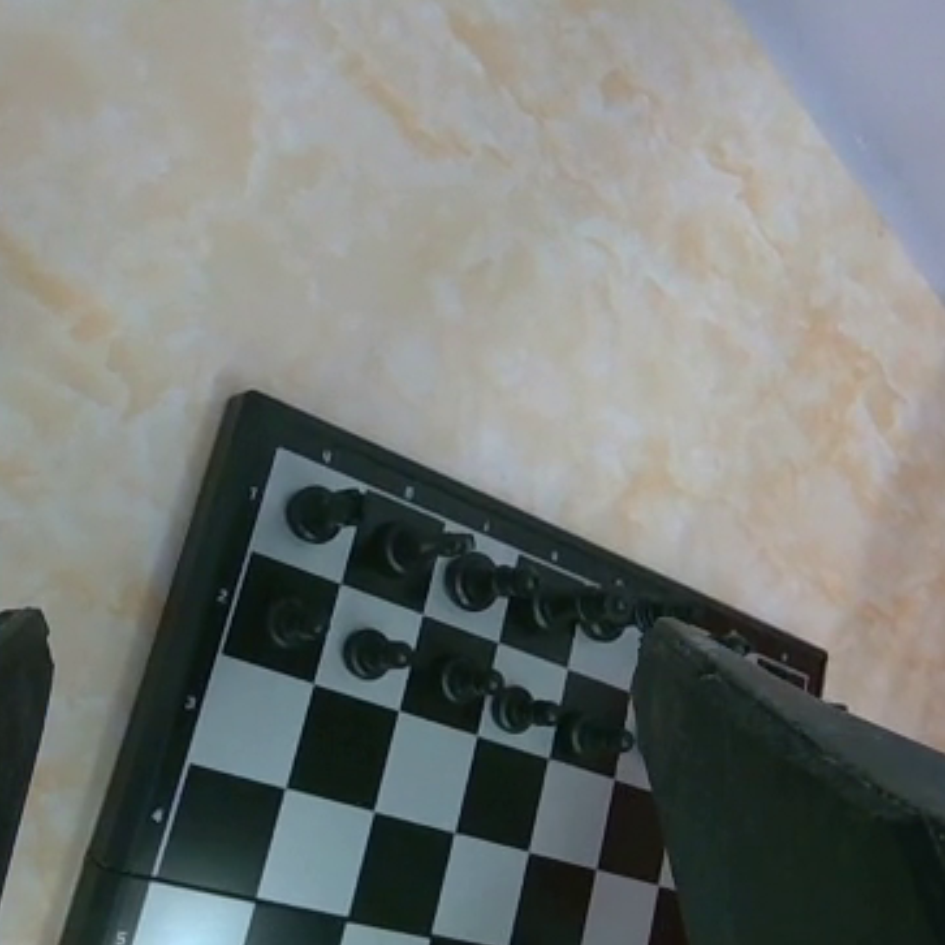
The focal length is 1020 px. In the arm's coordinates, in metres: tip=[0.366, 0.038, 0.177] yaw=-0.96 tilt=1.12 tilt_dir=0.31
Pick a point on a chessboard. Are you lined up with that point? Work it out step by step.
Chessboard: pixel (376, 904)
Spot straight below the gripper: (47, 661)
Offset right in the image ≈ 0.099 m
Offset up in the image ≈ -0.073 m
Image right, in the arm's axes = (cos(yaw), sin(yaw)) = (cos(-0.96), sin(-0.96)) = (0.574, -0.819)
Image up, in the arm's axes = (-sin(yaw), cos(yaw)) = (0.819, 0.574)
Move = offset right × image right + offset up × image up = 0.099 × (0.574, -0.819) + (-0.073) × (0.819, 0.574) = (-0.003, -0.123) m
New position = tip + move = (0.366, 0.038) + (-0.003, -0.123) = (0.363, -0.085) m
Length of the move = √((-0.003)² + (-0.123)²) = 0.123 m
Lined up (within 0.02 m)? 0.123 ≥ 0.02, so no
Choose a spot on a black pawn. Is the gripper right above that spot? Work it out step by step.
Black pawn: pixel (370, 654)
Spot straight below the gripper: (47, 661)
Offset right in the image ≈ 0.091 m
Offset up in the image ≈ 0.002 m
Image right, in the arm's axes = (cos(yaw), sin(yaw)) = (cos(-0.96), sin(-0.96)) = (0.574, -0.819)
Image up, in the arm's axes = (-sin(yaw), cos(yaw)) = (0.819, 0.574)
Move = offset right × image right + offset up × image up = 0.091 × (0.574, -0.819) + 0.002 × (0.819, 0.574) = (0.054, -0.073) m
New position = tip + move = (0.366, 0.038) + (0.054, -0.073) = (0.420, -0.035) m
Length of the move = √(0.054² + (-0.073)²) = 0.091 m
Lined up (within 0.02 m)? 0.091 ≥ 0.02, so no
